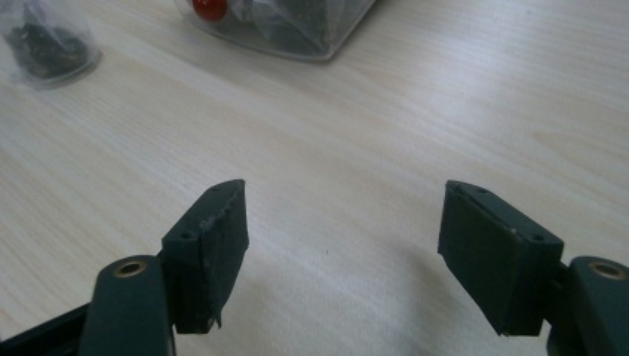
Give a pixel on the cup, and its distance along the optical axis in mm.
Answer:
(48, 39), 164 mm

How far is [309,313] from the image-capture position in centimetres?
11.0

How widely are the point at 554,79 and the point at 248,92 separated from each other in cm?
16.5

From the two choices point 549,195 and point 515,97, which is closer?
point 549,195

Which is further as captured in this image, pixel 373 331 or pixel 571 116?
pixel 571 116

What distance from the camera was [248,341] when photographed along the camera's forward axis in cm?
10.5

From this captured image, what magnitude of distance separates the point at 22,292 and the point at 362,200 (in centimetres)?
13.2

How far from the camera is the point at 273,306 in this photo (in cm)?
11.2

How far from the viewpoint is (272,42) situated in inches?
7.17

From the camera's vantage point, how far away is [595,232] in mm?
124

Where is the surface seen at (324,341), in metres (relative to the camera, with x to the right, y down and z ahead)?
(0.003, 0.054, 0.105)

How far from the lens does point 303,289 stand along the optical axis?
115 millimetres

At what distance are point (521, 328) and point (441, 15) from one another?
0.206m

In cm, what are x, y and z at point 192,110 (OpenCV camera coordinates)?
(-6.3, -3.5, 16.7)

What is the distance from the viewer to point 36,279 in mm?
120

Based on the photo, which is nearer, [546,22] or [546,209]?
[546,209]

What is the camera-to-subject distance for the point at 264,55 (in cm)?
19.1

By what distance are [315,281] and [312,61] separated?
0.126 metres
